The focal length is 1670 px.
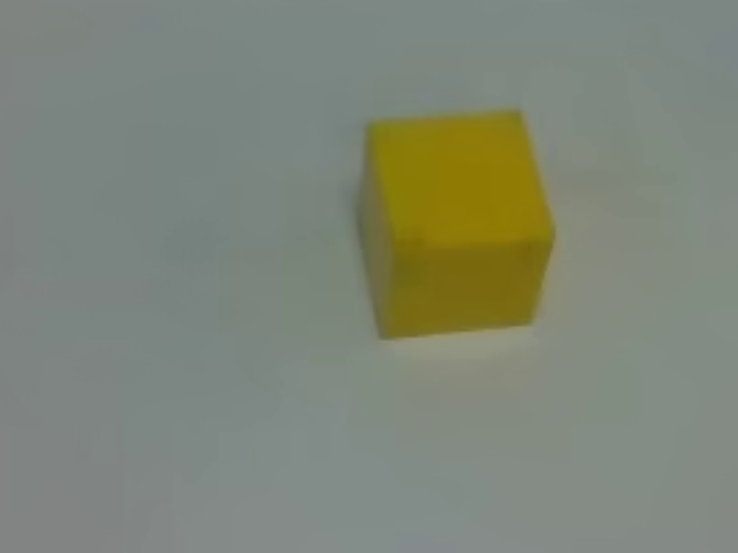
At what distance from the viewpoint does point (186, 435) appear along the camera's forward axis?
364 millimetres

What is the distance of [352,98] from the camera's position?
41.9 centimetres

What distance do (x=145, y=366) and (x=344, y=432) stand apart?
0.047 meters

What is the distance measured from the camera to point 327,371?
37.5 cm

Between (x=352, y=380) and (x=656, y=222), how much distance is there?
0.284 ft

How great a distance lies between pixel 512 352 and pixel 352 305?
3.8cm

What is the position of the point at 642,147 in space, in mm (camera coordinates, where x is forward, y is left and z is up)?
(415, -68, 32)

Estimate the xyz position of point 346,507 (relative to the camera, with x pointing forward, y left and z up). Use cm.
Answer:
(35.7, 0.5, -4.9)

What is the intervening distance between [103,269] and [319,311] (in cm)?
5.0

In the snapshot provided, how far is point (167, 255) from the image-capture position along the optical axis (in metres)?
0.390

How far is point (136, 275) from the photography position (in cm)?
38.7

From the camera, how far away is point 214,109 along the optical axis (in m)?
0.415

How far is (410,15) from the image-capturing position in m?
0.436

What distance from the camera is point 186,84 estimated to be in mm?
419

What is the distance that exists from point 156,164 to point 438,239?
0.085m

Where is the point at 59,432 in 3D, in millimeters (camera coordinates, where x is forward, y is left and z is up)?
(363, 66, -33)

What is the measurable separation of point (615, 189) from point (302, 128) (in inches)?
3.08

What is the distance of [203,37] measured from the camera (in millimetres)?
427
